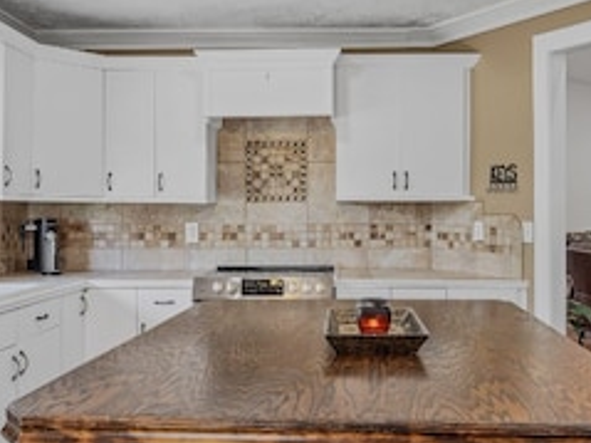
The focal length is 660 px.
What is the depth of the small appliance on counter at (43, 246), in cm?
393.4
